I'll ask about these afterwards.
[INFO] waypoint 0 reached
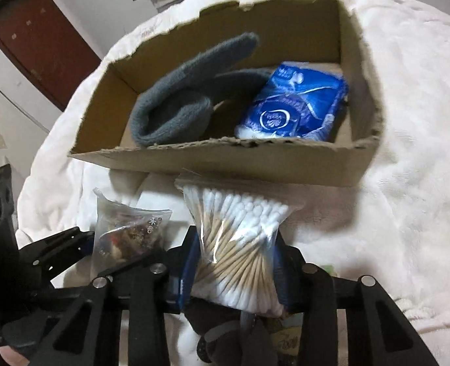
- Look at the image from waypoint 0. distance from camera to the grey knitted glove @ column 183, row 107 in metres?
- 0.102 metres
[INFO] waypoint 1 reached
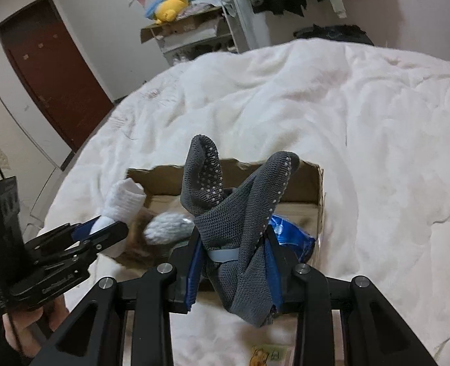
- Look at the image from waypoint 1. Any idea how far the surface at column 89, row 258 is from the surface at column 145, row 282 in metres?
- 0.128 metres
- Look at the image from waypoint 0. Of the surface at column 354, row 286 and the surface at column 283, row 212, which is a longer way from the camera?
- The surface at column 283, row 212
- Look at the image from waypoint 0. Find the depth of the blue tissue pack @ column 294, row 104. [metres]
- 0.110 metres
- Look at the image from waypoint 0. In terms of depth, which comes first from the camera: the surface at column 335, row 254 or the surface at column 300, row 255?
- The surface at column 300, row 255
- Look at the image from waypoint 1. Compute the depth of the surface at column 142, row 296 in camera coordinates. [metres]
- 0.061 metres
